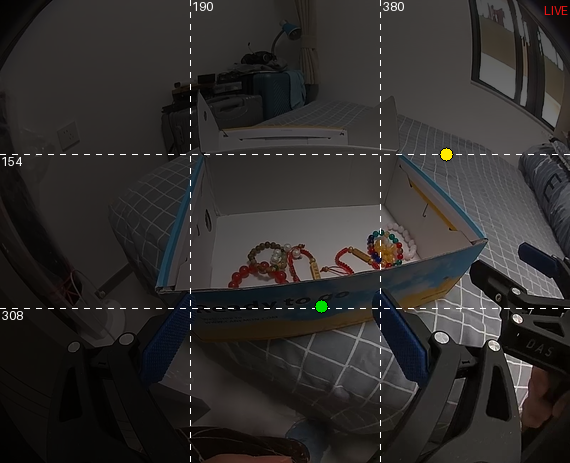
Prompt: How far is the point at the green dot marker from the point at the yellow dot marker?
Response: About 103.3 centimetres

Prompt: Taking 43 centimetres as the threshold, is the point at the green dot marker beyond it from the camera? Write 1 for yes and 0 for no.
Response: 0

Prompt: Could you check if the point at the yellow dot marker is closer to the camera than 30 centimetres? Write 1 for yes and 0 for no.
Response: 0

